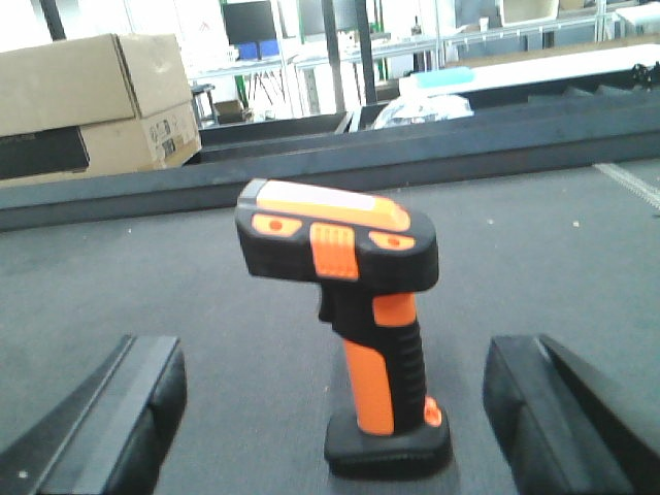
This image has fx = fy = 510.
Report the depth value at point <655, 399>. Tell me briefly.
Close to 34.8 centimeters.

How far into the scene is point <564, 229>, counting from the camera? Tell me briefly.
60.6 centimeters, roughly.

Find the depth of point <596, 221>. Tell me briefly.
About 61.2 centimeters from the camera.

